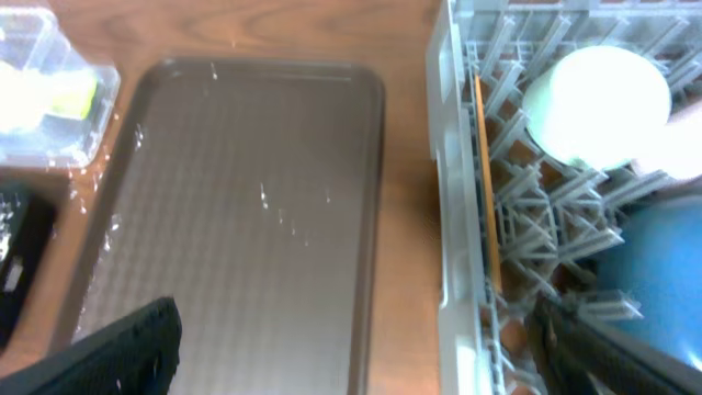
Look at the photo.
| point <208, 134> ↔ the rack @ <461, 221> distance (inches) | 12 |
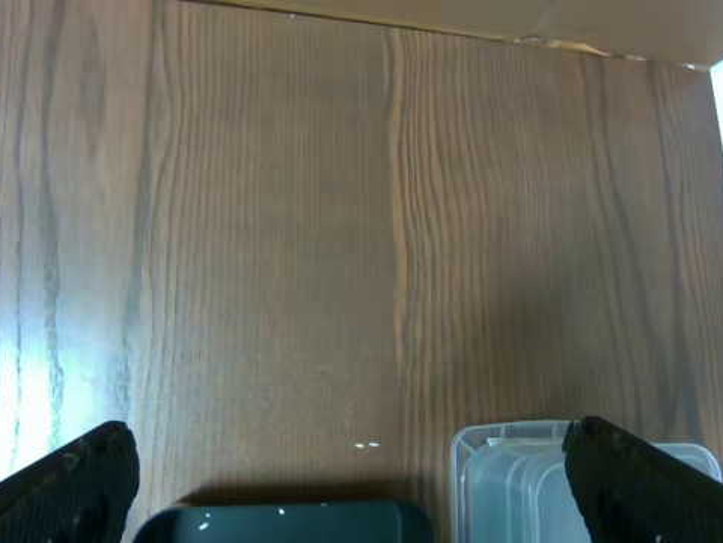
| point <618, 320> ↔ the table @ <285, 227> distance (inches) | 12 |
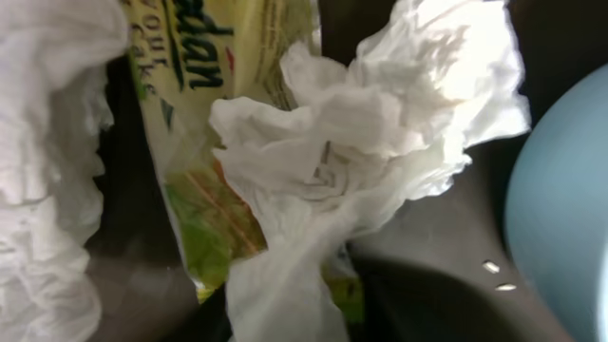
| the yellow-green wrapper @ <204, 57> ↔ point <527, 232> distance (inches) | 4 |
